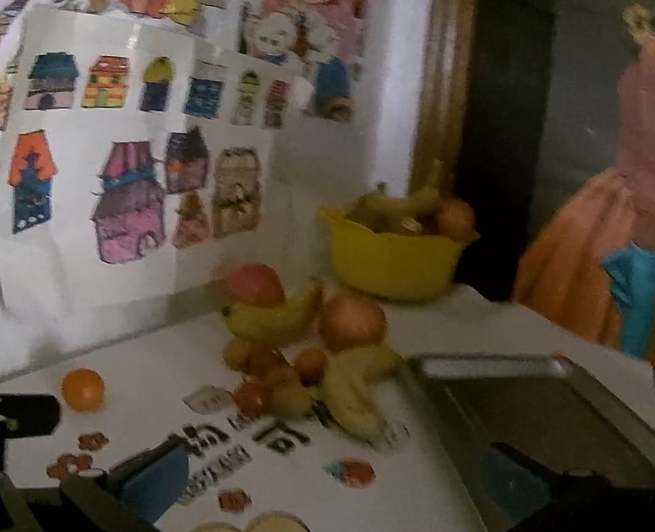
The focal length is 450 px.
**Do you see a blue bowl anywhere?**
no

**Point to a tangerine. Answer "not visible" if you can't see it.**
(x=82, y=389)

**How distant is the bowl seen at (x=392, y=266) from pixel (x=94, y=88)? Tell me briefly. Answer "not visible" if you can't see it.**
Roughly 396 mm in a straight line.

**What distance separates the tray seen at (x=534, y=413) from the camera? Answer in a sentence. Answer "not visible" if you can't see it.**
Its depth is about 359 mm.

